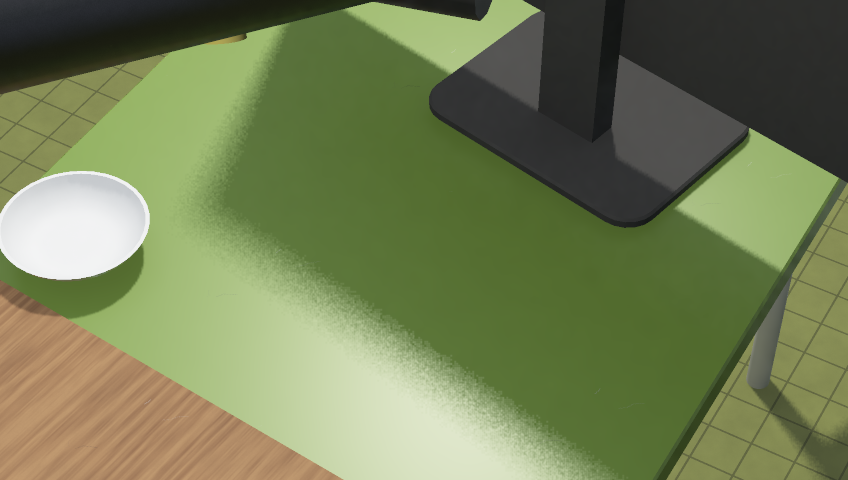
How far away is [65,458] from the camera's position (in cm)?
130.7

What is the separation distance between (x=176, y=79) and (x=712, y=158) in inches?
17.31

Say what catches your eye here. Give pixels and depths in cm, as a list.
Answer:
- monitor (642, 116): 153.9 cm

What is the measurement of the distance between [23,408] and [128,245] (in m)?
0.161

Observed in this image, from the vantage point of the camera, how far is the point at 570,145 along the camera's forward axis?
151.5 cm

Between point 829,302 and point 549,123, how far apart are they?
1.015 meters

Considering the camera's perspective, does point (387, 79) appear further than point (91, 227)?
Yes

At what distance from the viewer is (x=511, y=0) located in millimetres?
1655

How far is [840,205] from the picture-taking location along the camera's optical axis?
100.97 inches

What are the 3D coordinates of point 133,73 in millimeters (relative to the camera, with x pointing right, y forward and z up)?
(-412, 2736, 236)

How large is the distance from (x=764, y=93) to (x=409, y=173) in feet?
0.940

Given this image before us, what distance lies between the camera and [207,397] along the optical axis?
1348mm

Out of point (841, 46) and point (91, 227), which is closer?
point (841, 46)

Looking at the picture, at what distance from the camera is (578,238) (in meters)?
1.458

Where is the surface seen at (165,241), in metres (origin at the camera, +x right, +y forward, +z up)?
(-0.195, 1.452, -0.001)

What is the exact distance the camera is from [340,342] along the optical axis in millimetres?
1384

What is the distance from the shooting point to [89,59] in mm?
797

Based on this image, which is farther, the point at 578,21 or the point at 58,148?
the point at 58,148
